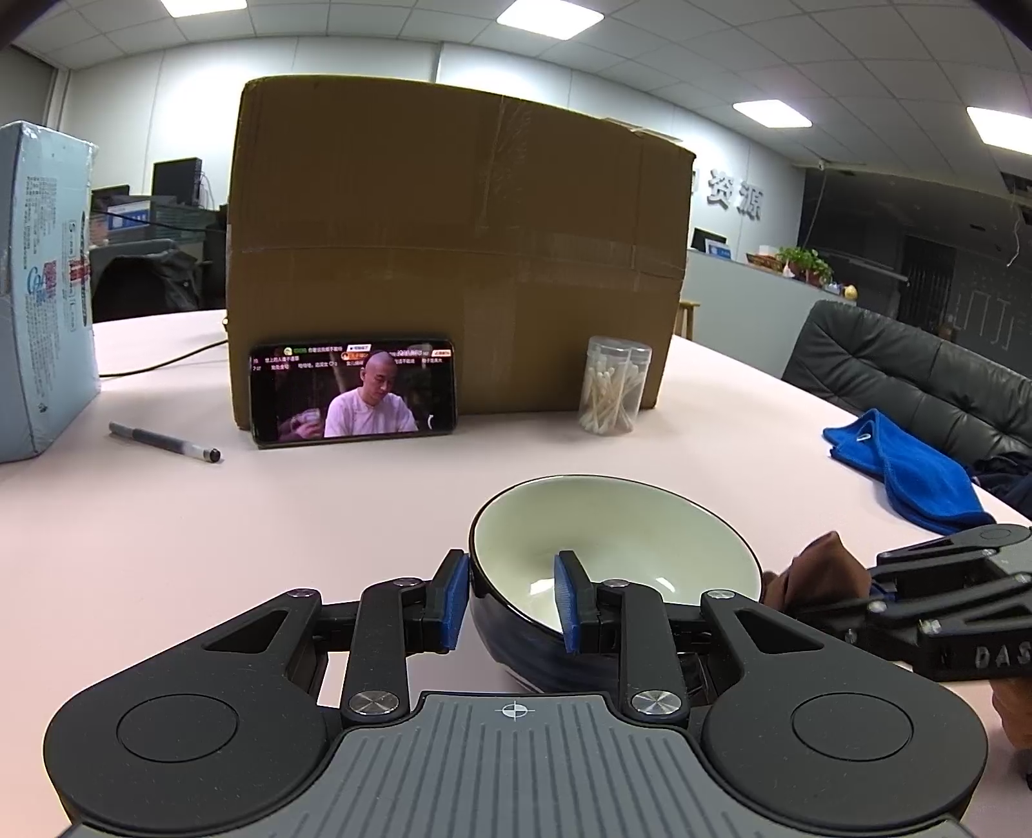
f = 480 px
Which way the phone located at (351, 398) moves to reach the bowl located at (618, 535), left or right in the image: right.
the depth move for the bowl located at (618, 535) to reach the phone located at (351, 398), relative to the camera, is farther
Toward the bowl located at (618, 535), the phone located at (351, 398) must move in the image in this vertical direction: down.
